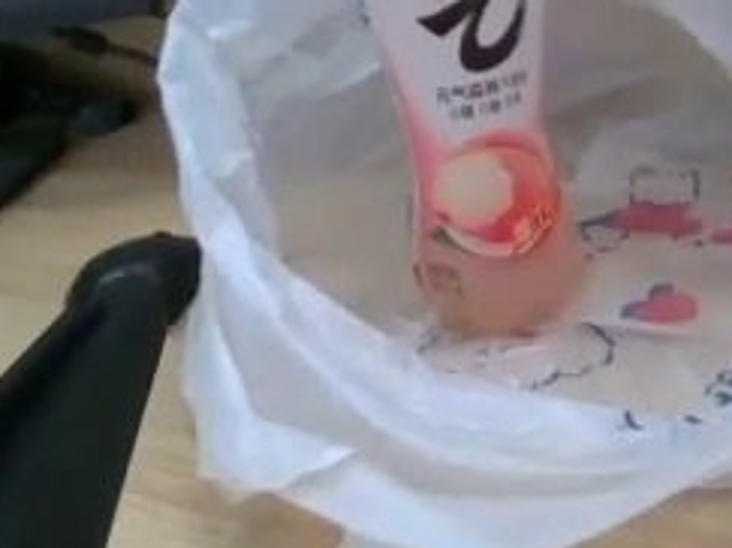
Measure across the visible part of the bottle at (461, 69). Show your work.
Actual size: about 5.3 cm
Edges: (391, 79), (540, 59)
Size in pixels = sqrt((540 - 391)^2 + (79 - 59)^2) = 150 px
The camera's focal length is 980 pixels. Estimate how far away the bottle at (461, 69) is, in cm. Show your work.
Depth = focal length * actual size / size in pixels = 980 * 5.3 / 150 = 34.6 cm
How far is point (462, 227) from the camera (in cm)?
36.9
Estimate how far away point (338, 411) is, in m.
0.289
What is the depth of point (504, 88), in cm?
34.5
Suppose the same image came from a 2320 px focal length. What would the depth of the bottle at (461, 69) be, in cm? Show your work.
Depth = focal length * actual size / size in pixels = 2320 * 5.3 / 150 = 82.0 cm
